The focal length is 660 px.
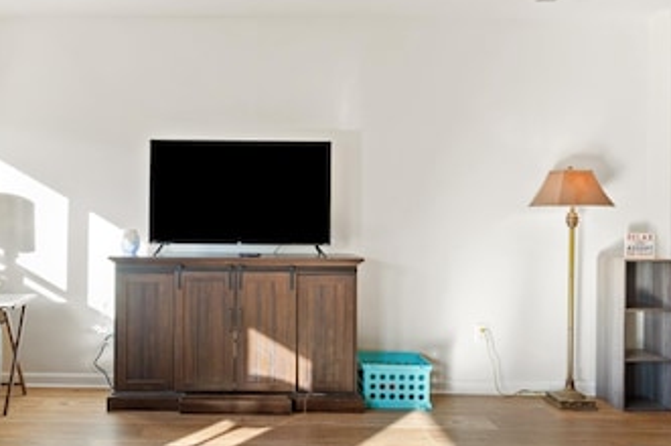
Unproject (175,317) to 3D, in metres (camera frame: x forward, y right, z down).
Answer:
(3.86, -0.97, 0.57)

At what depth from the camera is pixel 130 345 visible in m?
3.82

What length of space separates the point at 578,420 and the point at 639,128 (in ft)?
6.44

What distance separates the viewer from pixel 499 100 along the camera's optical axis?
4.62 m

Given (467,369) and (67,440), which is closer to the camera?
(67,440)

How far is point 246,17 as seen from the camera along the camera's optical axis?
4.31 metres

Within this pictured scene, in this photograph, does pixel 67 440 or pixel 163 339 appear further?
pixel 163 339

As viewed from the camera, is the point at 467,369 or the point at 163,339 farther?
the point at 467,369

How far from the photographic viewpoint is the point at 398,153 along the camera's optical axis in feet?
14.8

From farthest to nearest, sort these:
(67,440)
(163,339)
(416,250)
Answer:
1. (416,250)
2. (163,339)
3. (67,440)

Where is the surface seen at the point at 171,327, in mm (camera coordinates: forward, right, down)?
(3861, -991, 627)

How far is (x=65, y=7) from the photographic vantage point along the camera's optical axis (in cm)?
391

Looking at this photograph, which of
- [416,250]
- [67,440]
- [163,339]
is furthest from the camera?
[416,250]

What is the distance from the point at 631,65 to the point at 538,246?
1.34 m

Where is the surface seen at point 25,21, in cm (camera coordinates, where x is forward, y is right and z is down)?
(412, -208, -136)

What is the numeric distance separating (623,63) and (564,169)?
0.82 metres

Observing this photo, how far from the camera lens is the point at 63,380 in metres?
4.20

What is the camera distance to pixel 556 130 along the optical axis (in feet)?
15.3

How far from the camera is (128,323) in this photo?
382 cm

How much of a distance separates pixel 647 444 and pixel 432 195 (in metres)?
1.82

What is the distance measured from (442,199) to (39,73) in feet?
9.30

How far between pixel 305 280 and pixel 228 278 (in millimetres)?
462

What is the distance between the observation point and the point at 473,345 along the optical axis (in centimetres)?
461
